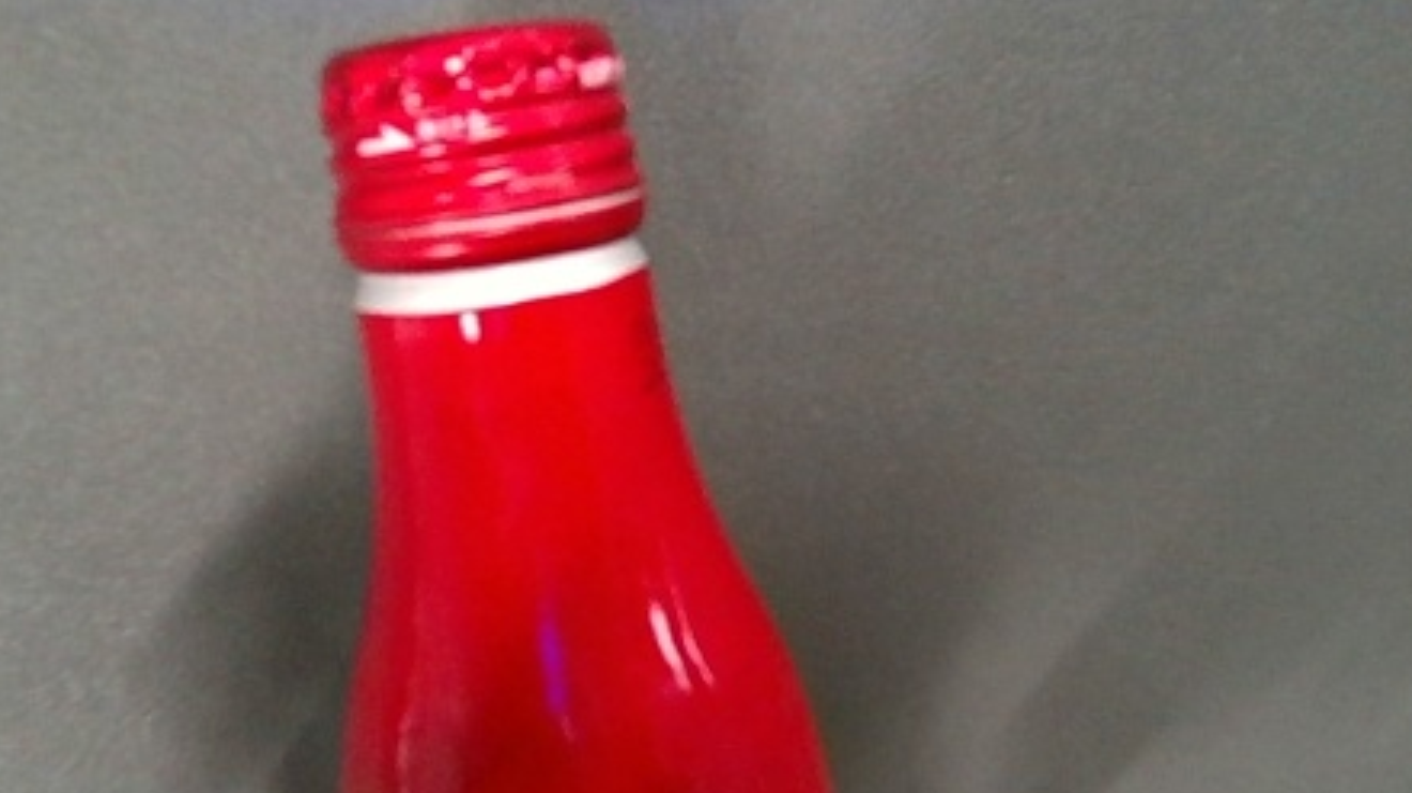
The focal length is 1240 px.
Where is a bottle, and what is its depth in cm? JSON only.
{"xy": [563, 704], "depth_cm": 10.8}
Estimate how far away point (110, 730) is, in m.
0.147
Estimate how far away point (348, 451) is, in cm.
14.1
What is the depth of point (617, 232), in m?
0.110
